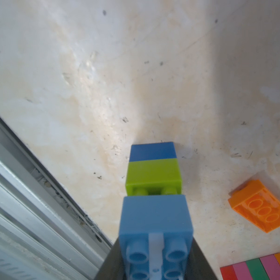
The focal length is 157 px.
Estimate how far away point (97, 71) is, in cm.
8.9
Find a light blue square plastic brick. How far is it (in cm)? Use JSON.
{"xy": [155, 217], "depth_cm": 7.1}
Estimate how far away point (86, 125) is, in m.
0.11
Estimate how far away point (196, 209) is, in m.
0.16
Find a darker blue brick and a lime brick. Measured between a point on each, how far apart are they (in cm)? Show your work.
Darker blue brick: at (152, 152), depth ≈ 10.8 cm
Lime brick: at (154, 175), depth ≈ 9.0 cm
Offset across the image ≈ 1.2 cm
Depth offset = 10.8 - 9.0 = 1.8 cm
Distance = √(offset across the image² + depth offset²) = √(1.2² + 1.8²) = 2.2 cm
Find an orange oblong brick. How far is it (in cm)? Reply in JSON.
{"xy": [262, 206], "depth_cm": 14.6}
